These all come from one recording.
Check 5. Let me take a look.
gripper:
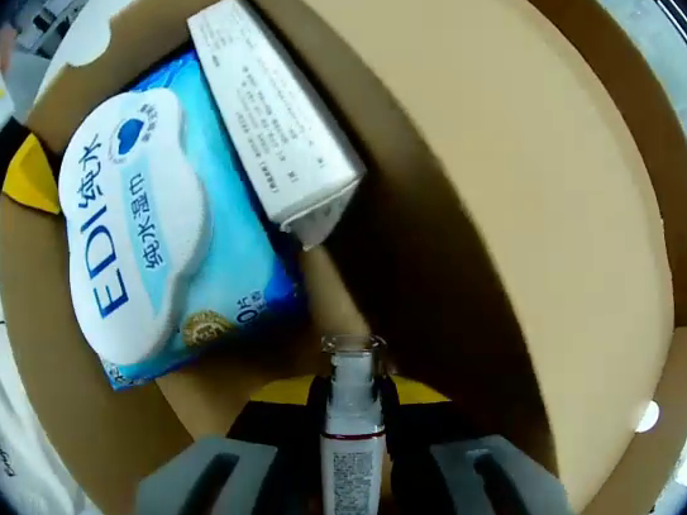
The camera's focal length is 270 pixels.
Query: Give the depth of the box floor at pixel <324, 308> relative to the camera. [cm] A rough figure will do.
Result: About 13 centimeters.
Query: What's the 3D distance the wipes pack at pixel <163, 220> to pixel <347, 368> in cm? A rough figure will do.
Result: Estimated: 9 centimeters.
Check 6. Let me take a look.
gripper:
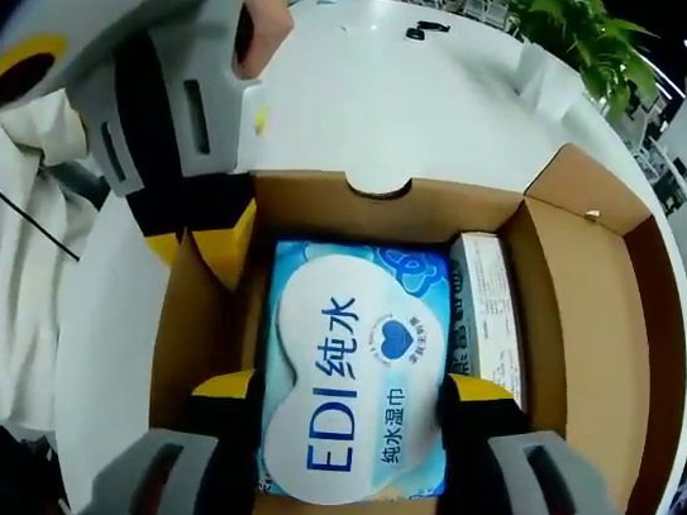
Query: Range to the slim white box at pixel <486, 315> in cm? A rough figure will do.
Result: It's 11 centimeters away.
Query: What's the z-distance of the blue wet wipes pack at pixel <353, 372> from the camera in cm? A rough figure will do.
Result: Close to 10 centimeters.
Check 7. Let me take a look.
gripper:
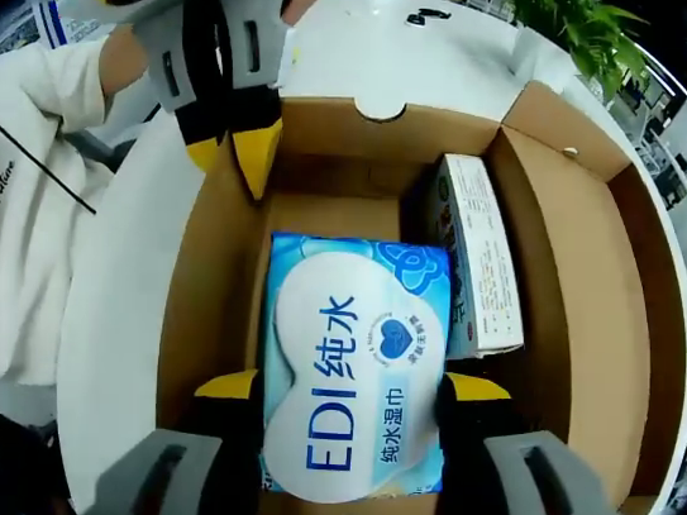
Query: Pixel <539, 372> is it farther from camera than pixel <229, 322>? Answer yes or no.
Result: no
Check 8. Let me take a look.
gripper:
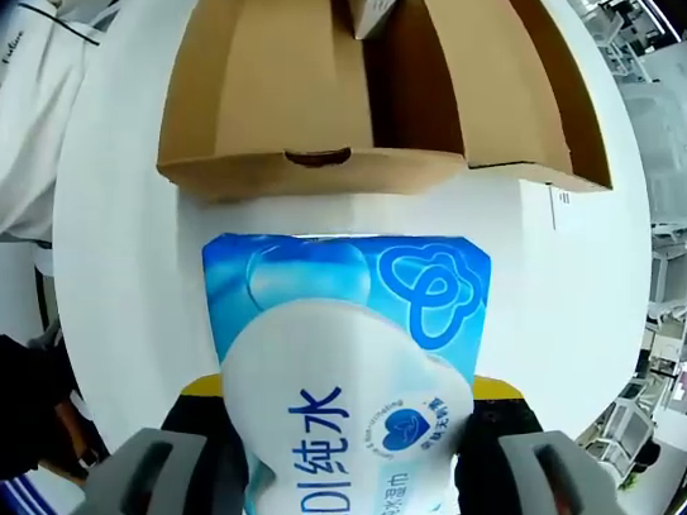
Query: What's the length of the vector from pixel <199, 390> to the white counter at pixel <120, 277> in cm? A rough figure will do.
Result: I'd say 17 centimeters.
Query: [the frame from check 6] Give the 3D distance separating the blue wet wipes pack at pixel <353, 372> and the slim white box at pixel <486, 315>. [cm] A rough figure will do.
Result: Around 6 centimeters.
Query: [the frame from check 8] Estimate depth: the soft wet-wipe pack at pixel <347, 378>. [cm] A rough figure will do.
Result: Around 6 centimeters.
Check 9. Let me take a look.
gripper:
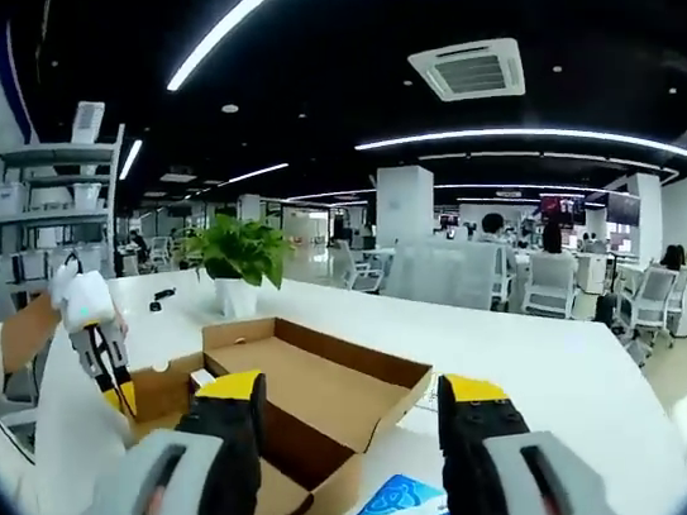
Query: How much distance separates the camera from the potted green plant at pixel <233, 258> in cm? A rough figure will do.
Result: Roughly 74 centimeters.
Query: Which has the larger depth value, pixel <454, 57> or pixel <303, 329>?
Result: Pixel <454, 57> is more distant.
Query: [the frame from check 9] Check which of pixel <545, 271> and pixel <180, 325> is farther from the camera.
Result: Pixel <545, 271> is further.
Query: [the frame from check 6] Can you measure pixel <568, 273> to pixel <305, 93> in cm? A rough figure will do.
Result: The distance is about 34 centimeters.
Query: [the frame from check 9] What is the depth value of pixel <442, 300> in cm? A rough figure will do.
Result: 100 centimeters from the camera.
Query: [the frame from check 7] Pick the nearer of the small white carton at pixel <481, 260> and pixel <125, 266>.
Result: The small white carton at pixel <481, 260> is in front.
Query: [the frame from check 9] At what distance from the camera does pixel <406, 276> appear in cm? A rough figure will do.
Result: 111 centimeters, roughly.
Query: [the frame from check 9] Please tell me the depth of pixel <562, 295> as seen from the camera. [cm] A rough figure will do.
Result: Maybe 169 centimeters.
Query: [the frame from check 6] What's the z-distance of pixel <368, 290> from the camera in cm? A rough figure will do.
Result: About 11 centimeters.
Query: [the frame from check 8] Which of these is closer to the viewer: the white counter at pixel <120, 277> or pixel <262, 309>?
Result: pixel <262, 309>
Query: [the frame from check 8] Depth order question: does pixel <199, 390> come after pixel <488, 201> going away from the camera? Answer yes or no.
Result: no
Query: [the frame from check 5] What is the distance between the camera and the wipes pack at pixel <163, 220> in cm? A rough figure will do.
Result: 6 centimeters, roughly.
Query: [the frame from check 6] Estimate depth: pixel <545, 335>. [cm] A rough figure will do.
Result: Looks like 9 centimeters.
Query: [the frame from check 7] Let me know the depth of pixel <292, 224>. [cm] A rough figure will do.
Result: It's roughly 19 centimeters from the lens.
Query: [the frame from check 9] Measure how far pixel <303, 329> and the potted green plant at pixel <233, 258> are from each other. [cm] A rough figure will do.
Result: Estimated: 42 centimeters.
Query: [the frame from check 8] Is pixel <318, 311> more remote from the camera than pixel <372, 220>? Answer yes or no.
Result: no
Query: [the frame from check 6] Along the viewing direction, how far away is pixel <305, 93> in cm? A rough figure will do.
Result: Pixel <305, 93> sits about 30 centimeters away.
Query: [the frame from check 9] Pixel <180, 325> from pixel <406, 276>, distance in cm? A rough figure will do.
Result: ~88 centimeters
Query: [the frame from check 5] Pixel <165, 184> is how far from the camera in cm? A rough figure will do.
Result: 7 centimeters or so.
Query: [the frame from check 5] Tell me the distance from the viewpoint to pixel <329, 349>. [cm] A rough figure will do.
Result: It's 11 centimeters away.
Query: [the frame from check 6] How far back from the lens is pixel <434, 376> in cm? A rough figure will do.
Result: About 10 centimeters from the camera.
